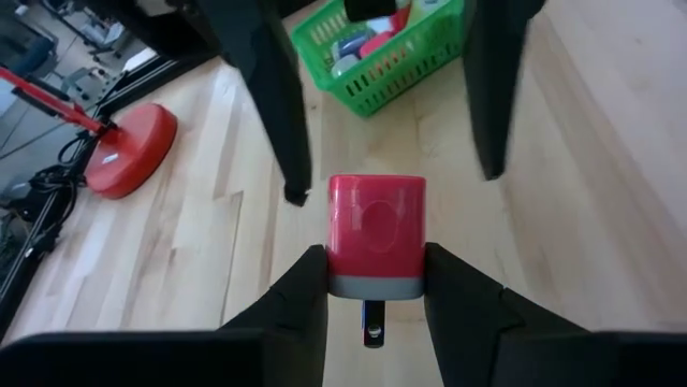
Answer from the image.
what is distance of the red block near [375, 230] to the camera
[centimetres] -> About 9.0 cm.
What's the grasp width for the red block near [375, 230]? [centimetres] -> About 2.6 cm.
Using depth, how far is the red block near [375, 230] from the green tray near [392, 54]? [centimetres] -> About 21.0 cm.
